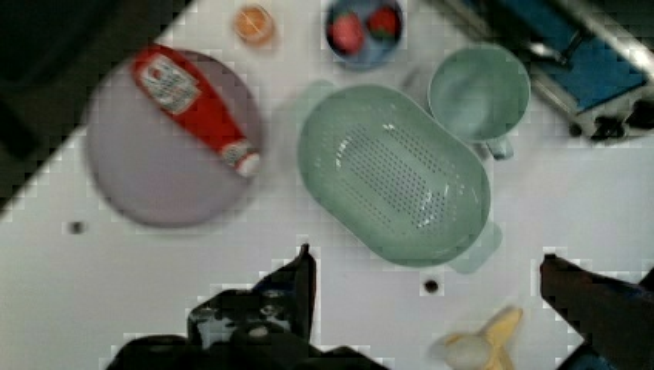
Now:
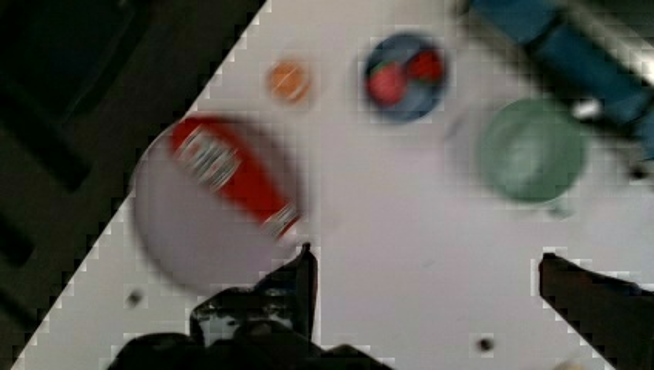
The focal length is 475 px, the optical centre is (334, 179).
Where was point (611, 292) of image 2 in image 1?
on the gripper
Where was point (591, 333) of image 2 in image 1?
on the gripper
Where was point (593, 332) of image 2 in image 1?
on the gripper
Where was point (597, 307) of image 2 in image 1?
on the gripper
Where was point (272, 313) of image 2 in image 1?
on the gripper
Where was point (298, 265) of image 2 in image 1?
on the gripper
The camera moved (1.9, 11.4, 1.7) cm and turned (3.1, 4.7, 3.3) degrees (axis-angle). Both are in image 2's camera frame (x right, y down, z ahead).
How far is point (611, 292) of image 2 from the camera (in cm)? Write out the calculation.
Match in image 1: it moves with the camera, so can't triangulate
Depth ≈ 13.1 cm
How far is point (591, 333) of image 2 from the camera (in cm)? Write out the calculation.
Match in image 1: it moves with the camera, so can't triangulate
Depth ≈ 14.0 cm
